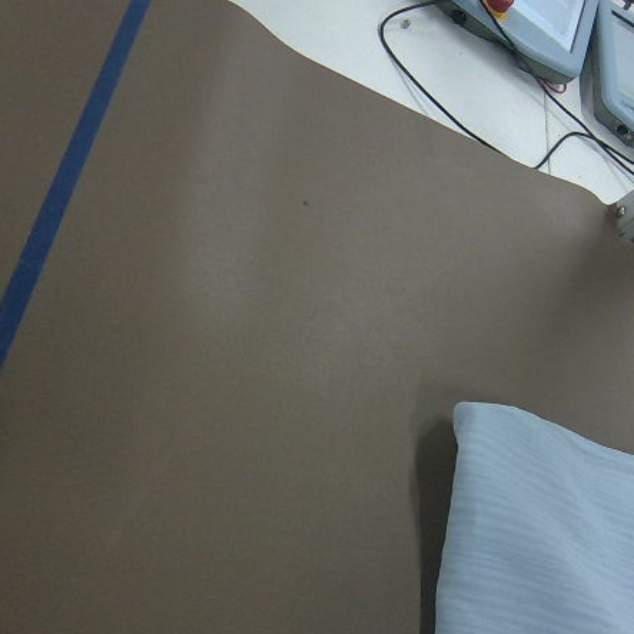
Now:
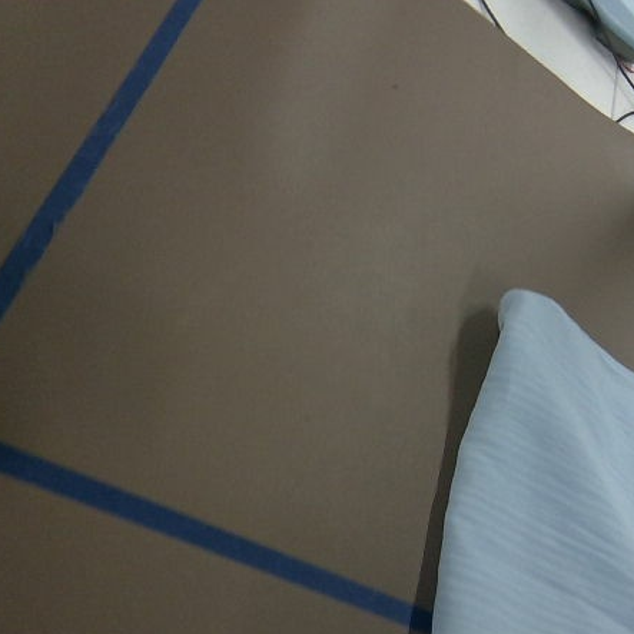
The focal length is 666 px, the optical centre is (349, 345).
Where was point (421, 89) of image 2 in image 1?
[330, 196]
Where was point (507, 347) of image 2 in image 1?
[466, 473]
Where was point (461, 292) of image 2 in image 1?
[408, 412]
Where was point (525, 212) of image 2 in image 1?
[465, 300]
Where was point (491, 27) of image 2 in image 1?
[396, 105]
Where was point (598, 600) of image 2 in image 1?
out of view
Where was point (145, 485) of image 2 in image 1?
out of view
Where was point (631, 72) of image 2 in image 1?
[559, 93]
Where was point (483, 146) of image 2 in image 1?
[407, 241]
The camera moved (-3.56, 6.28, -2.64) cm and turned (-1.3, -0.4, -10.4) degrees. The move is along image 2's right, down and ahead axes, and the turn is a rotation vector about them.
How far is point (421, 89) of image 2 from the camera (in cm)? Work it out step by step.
In image 1: (330, 196)
Lens distortion: small
Corrected for the turn = (330, 196) rotated by (1.3, 0.4, 10.4) degrees = (363, 180)
Disparity in y = 180 − 89 = 91 px
Pixels from centre = 180 − 345 = -165 px
Depth = (focal length × move down − pixels from centre × move ahead) / disparity = (666 × 6.28 − (-165) × (-2.64)) / 91 = (4182.48 − 435.6) / 91 = 3746.88 / 91 = 41.2 cm
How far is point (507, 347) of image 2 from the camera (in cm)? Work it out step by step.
In image 1: (466, 473)
Lens distortion: small
Corrected for the turn = (466, 473) rotated by (1.3, 0.4, 10.4) degrees = (447, 477)
Disparity in y = 477 − 347 = 130 px
Pixels from centre = 477 − 345 = 132 px
Depth = (focal length × move down − pixels from centre × move ahead) / disparity = (666 × 6.28 − 132 × (-2.64)) / 130 = (4182.48 − (-348.48)) / 130 = 4530.96 / 130 = 34.9 cm
